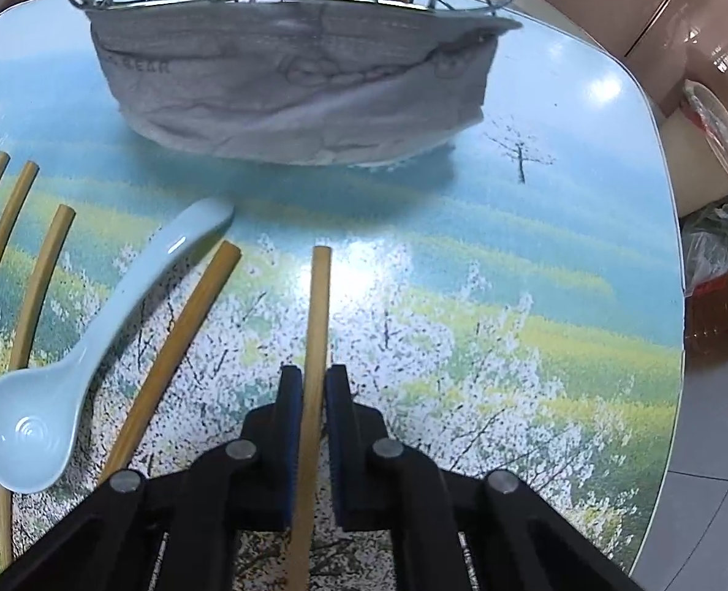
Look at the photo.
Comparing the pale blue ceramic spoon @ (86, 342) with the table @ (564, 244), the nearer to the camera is the pale blue ceramic spoon.
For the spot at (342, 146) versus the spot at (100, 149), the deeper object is the spot at (100, 149).
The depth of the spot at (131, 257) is 13cm.
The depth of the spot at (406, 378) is 13cm.
